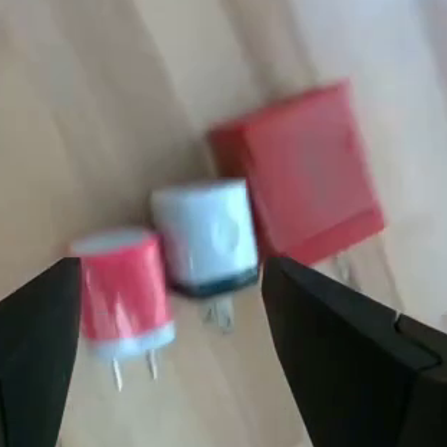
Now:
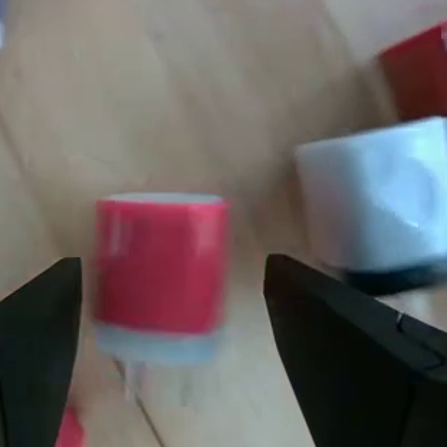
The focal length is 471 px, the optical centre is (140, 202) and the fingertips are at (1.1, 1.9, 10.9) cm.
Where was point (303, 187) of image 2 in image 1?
[156, 223]
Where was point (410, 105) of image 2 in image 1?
[225, 169]
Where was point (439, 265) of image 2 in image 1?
[237, 278]
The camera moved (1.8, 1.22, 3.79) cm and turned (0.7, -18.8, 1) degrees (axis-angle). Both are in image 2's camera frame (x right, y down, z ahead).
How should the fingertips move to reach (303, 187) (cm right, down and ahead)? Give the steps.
In image 1: (156, 223)
Lens distortion: small
Corrected for the turn = (156, 223) rotated by (-0.7, 18.8, -1) degrees = (319, 229)
Shift in y = 229 - 187 = 42 px
Pixels from centre = 229 - 202 = 27 px
Depth = (focal length * move down - pixels from centre * move ahead) / shift = (471 * 1.22 - 27 * 3.79) / 42 = (574.62 - 102.33) / 42 = 472.29 / 42 = 11.2 cm
Right of the camera = (x - centre x) * depth / focal length = (303 - 140) * 11.2 / 471 = 3.9 cm
Down from the camera = (y - centre y) * depth / focal length = (187 - 202) * 11.2 / 471 = -0.4 cm
From the fingertips = (right, down, depth) - fingertips = (3.9, -0.4, 11.2) - (1.1, 1.9, 10.9) = (2.8, -2.3, 0.3) cm
If I closed now, would that point be between the fingertips? no
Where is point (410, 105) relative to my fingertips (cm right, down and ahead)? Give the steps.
In image 1: (225, 169)
Lens distortion: small
Corrected for the turn = (225, 169) rotated by (-0.7, 18.8, -1) degrees = (401, 168)
Shift in y = 168 - 105 = 63 px
Pixels from centre = 168 - 202 = -34 px
Depth = (focal length * move down - pixels from centre * move ahead) / shift = (471 * 1.22 - (-34) * 3.79) / 63 = (574.62 - (-128.86)) / 63 = 703.48 / 63 = 11.2 cm
Right of the camera = (x - centre x) * depth / focal length = (410 - 140) * 11.2 / 471 = 6.4 cm
Down from the camera = (y - centre y) * depth / focal length = (105 - 202) * 11.2 / 471 = -2.3 cm
From the fingertips = (right, down, depth) - fingertips = (6.4, -2.3, 11.2) - (1.1, 1.9, 10.9) = (5.3, -4.2, 0.3) cm
If I closed now, would that point be between the fingertips? no
